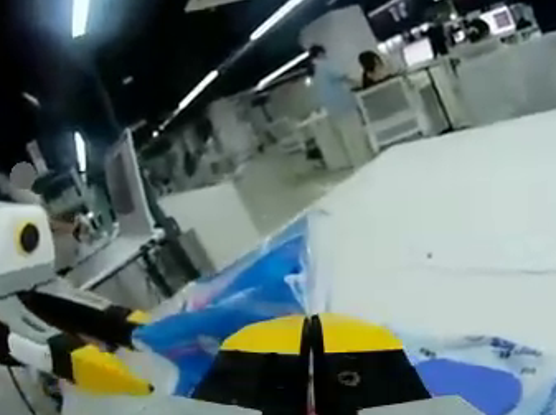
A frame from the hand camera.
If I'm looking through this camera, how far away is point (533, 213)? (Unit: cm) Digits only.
39.7

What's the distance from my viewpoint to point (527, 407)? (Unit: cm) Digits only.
17.6

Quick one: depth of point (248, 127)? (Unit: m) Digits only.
5.263

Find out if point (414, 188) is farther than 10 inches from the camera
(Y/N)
Y

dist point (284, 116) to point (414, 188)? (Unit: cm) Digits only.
457.2

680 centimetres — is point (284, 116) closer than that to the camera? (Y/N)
Y

